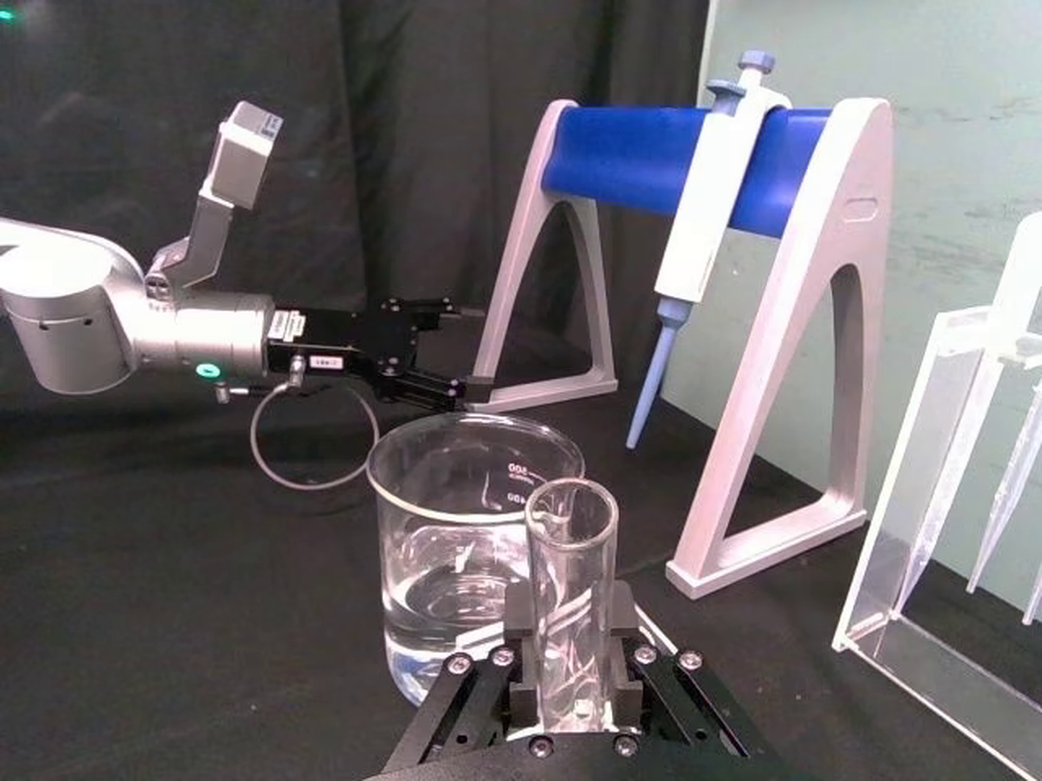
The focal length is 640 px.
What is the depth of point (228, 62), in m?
0.722
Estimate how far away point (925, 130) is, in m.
0.668
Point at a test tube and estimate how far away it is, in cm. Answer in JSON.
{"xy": [583, 578], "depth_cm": 12.4}
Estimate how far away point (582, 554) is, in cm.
12.0
